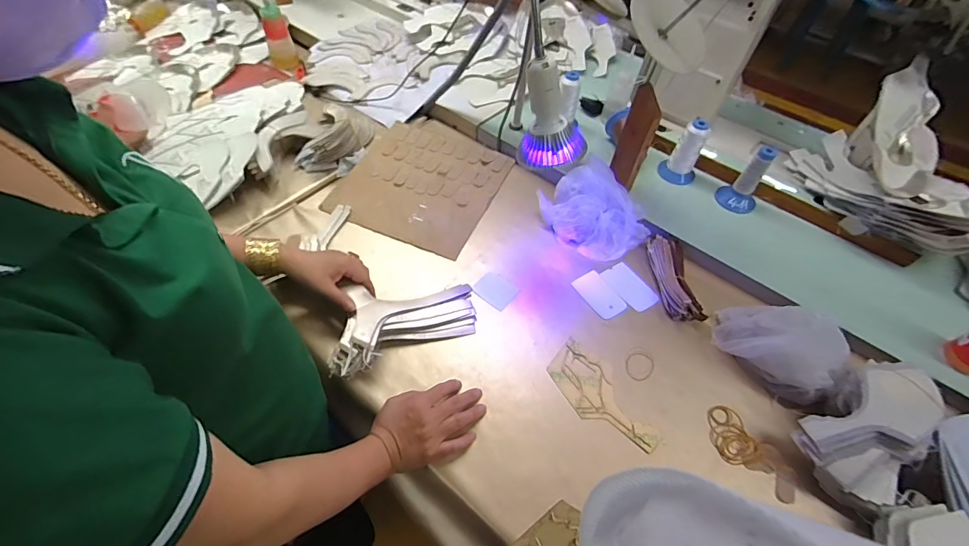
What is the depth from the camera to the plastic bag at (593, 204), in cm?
72.1
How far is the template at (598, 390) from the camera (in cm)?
56.4
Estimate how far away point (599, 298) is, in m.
0.664
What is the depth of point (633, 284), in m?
0.672
